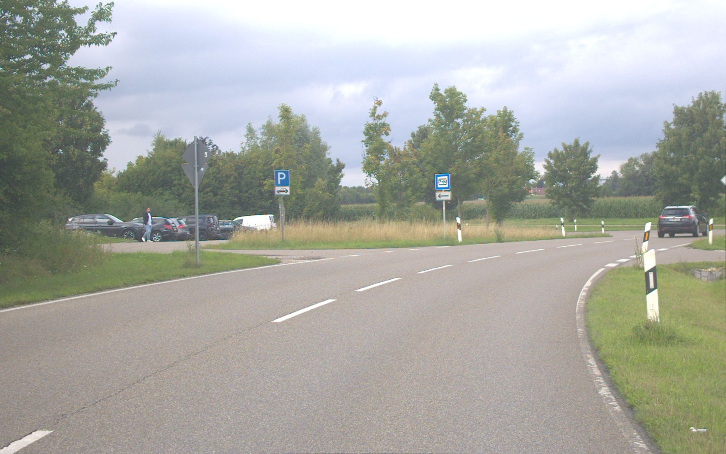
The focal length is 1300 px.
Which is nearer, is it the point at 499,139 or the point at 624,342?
the point at 624,342

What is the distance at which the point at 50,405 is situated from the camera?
9.60m

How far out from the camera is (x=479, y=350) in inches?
538

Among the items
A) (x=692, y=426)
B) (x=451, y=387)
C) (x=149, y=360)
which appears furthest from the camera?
(x=149, y=360)

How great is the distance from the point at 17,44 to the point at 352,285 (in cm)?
773

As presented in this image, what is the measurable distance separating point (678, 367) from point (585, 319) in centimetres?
546

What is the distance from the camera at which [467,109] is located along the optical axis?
63.6 meters

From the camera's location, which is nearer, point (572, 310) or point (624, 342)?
point (624, 342)

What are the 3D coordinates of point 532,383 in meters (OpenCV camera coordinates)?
(1.50, 1.39, 11.27)

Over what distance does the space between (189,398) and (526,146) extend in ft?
209

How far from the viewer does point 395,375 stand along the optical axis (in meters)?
11.5

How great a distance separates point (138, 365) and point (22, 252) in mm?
18196

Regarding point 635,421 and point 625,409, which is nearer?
point 635,421

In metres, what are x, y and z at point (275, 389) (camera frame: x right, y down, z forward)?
(-0.71, 1.36, 10.68)

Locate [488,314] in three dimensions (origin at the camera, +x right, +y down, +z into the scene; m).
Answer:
(1.77, 1.27, 18.01)

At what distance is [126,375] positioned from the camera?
444 inches

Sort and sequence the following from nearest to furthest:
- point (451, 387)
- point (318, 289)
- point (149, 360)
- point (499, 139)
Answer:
point (451, 387) → point (149, 360) → point (318, 289) → point (499, 139)

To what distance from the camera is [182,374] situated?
37.2ft

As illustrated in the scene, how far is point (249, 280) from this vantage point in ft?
79.5

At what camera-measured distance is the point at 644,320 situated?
16.5m

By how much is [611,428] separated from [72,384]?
445cm

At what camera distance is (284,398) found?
10.2m

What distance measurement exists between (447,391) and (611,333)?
465 centimetres
